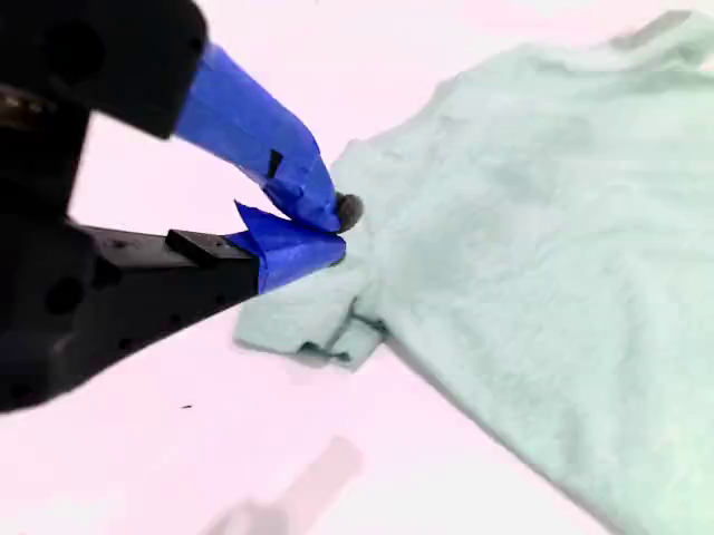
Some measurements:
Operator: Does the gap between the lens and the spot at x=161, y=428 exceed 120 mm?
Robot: Yep
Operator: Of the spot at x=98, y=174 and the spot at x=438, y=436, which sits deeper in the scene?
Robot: The spot at x=98, y=174
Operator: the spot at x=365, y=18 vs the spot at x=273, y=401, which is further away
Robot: The spot at x=365, y=18
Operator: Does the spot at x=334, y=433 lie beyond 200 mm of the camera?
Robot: Nope
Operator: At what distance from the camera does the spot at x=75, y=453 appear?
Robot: Roughly 178 mm
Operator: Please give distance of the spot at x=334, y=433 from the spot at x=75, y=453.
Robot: Roughly 116 mm
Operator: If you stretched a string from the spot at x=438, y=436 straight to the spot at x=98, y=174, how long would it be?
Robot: Roughly 278 mm
